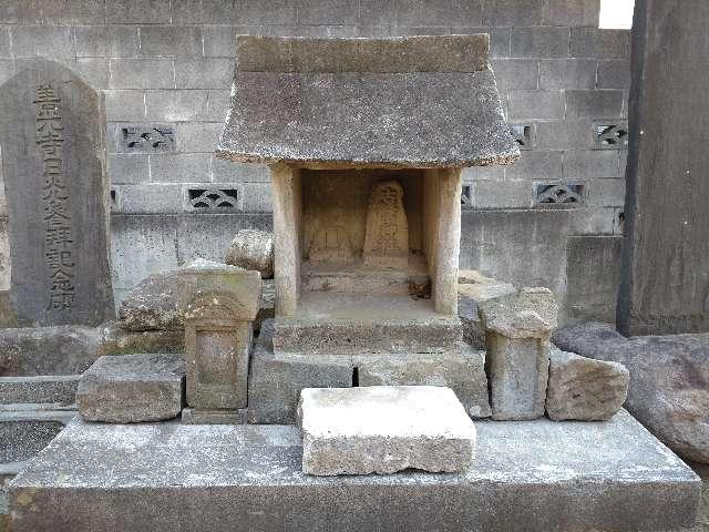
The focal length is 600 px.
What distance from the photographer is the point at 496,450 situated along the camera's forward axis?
10.3 ft

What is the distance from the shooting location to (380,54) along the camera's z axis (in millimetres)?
3342

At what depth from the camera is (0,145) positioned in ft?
17.0

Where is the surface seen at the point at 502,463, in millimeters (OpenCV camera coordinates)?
(738, 986, 2998)

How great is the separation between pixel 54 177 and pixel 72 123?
1.63ft

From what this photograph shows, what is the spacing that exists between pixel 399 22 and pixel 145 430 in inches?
187

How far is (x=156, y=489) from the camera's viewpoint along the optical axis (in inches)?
109

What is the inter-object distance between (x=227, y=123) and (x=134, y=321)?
1.48m

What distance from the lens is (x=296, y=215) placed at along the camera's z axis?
374 cm

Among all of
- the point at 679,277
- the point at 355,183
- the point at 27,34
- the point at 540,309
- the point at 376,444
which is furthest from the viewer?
the point at 27,34

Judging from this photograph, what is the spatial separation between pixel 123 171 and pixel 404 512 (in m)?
4.93

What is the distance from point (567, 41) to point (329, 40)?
13.1 ft

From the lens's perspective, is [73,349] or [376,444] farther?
[73,349]

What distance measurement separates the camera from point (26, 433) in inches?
176

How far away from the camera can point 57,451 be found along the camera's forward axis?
3.05 metres

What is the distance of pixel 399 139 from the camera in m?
3.11

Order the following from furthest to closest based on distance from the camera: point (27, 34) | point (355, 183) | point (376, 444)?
point (27, 34)
point (355, 183)
point (376, 444)

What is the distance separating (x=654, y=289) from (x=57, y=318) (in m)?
5.25

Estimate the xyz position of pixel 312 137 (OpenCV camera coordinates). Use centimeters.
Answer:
(-22, -66, 311)

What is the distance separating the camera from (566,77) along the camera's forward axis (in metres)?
6.39

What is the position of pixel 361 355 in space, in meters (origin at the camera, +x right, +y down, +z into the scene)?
(0.04, 0.52, 3.52)

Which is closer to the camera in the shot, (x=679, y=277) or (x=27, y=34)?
(x=679, y=277)

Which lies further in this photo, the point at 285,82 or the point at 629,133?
the point at 629,133
